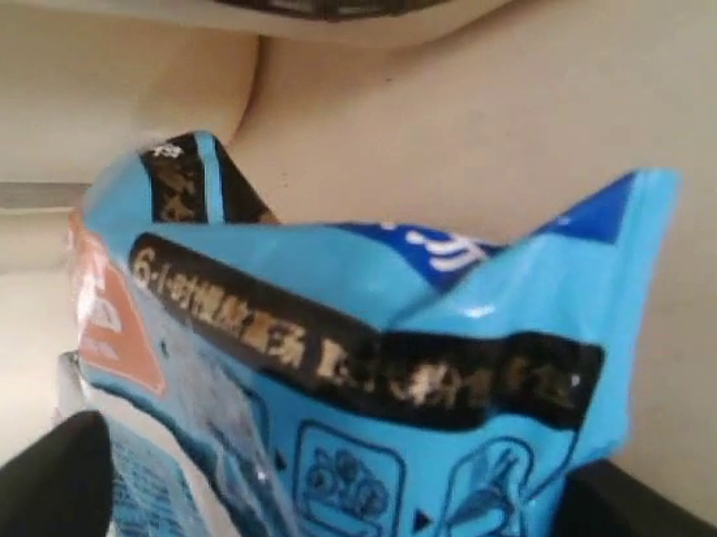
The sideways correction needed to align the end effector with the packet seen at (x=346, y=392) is 0.4 cm right.
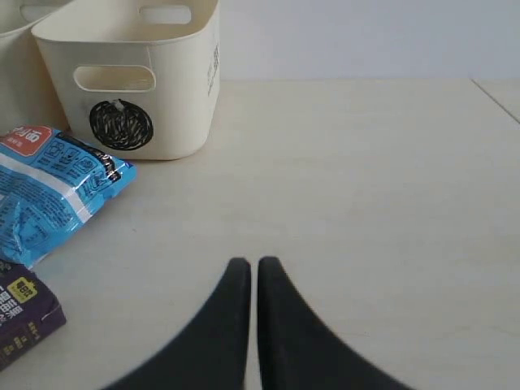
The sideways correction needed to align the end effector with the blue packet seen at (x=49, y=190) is 17.9 cm left.
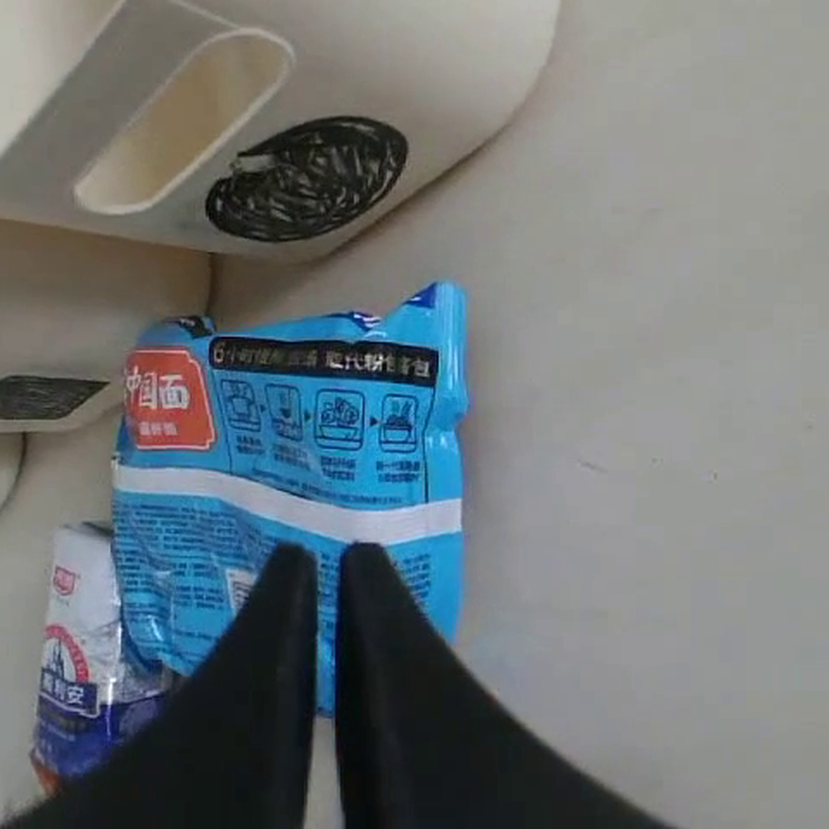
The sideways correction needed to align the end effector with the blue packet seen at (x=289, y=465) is 1.0 cm left.
